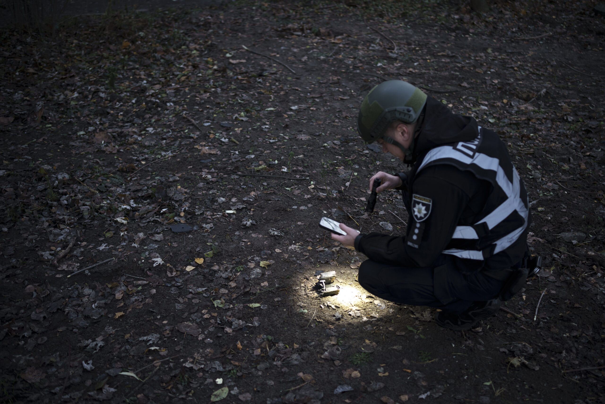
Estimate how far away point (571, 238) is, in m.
4.12
